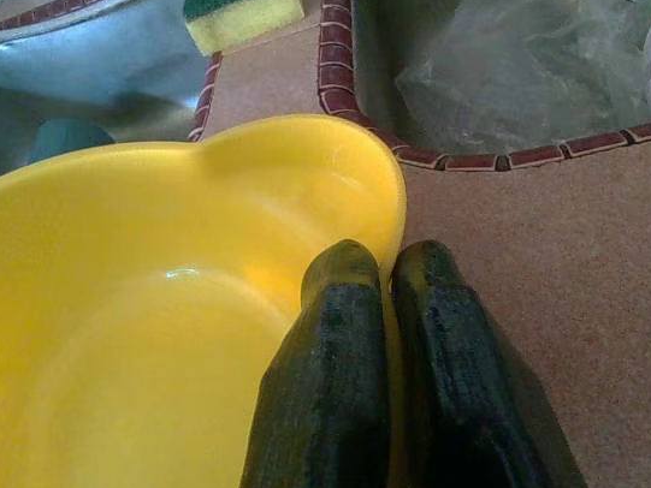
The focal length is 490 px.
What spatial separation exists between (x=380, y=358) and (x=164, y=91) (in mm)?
507

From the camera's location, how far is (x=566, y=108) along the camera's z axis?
0.354 meters

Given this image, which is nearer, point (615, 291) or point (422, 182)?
point (615, 291)

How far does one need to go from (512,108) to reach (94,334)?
0.321 metres

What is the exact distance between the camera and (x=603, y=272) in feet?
0.426

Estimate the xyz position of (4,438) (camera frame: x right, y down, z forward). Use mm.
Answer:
(-85, 52, 133)

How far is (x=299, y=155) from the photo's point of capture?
0.131 metres

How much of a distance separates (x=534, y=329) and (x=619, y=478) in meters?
0.037

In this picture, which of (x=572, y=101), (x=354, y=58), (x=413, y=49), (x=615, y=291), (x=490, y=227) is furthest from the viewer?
(x=413, y=49)

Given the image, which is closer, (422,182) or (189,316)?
(189,316)

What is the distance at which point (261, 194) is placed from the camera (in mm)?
138

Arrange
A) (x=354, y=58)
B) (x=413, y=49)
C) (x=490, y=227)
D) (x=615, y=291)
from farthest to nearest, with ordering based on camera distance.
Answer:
(x=413, y=49) → (x=354, y=58) → (x=490, y=227) → (x=615, y=291)

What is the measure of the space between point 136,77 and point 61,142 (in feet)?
0.318

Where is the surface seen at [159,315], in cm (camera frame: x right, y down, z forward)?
(-4.9, 2.1, 14.6)

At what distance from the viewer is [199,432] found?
0.424ft

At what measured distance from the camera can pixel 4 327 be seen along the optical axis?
5.34 inches

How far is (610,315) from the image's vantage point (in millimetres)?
123

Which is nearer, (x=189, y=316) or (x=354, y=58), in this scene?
(x=189, y=316)

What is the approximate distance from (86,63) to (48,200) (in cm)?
42.3

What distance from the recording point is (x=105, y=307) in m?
0.147

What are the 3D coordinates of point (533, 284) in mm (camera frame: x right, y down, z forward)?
(58, 11, 134)

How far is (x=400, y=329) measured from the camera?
8.1 cm
